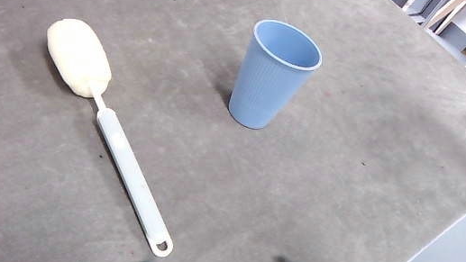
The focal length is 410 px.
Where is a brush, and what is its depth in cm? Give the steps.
Location: (126, 165)
Edges: (61, 21), (172, 243)
Apparent span = √((172 - 61)² + (243 - 21)²) = 248 px
Physical span ≈ 25.5 cm
Distance from the camera = focal length × physical span / apparent span = 410 × 25.5 / 248 = 42.2 cm
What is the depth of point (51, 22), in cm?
49.7
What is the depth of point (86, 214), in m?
0.365
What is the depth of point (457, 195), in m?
0.586
